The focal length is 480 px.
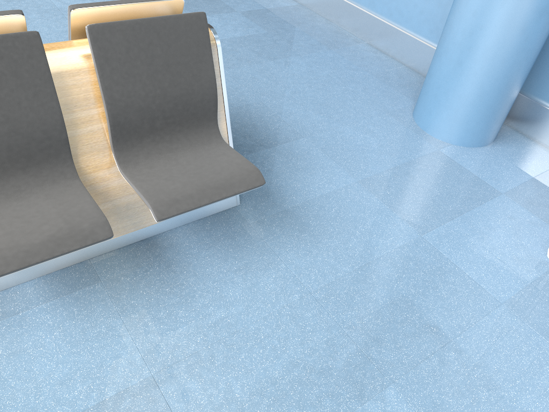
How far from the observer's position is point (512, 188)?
113 inches

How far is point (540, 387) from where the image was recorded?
6.12 feet

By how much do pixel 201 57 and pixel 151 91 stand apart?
26 centimetres

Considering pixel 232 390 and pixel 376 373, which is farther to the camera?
pixel 376 373

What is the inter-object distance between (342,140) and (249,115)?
627 mm

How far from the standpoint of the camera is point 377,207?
101 inches

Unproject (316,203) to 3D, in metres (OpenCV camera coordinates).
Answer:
(0.22, -0.01, 2.53)

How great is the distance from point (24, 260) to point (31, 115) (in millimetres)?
528

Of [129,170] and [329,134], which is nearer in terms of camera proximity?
[129,170]

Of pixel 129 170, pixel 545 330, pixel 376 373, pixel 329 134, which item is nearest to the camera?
pixel 376 373

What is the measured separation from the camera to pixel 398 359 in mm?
1878

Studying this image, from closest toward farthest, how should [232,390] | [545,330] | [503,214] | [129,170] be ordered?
1. [232,390]
2. [129,170]
3. [545,330]
4. [503,214]

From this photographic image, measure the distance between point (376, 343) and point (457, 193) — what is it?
48.3 inches

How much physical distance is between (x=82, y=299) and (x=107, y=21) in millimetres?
1138

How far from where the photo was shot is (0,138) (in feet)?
5.44

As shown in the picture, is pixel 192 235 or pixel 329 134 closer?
pixel 192 235

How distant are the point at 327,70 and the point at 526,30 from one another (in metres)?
1.50

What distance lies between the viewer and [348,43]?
13.9 feet

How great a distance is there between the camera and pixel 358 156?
2918 mm

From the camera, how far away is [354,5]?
4.30 metres

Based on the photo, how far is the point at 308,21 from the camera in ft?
14.9

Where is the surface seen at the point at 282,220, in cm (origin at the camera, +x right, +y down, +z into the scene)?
(4, 7, 239)

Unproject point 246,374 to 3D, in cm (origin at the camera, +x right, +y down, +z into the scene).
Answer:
(-10, 62, 175)
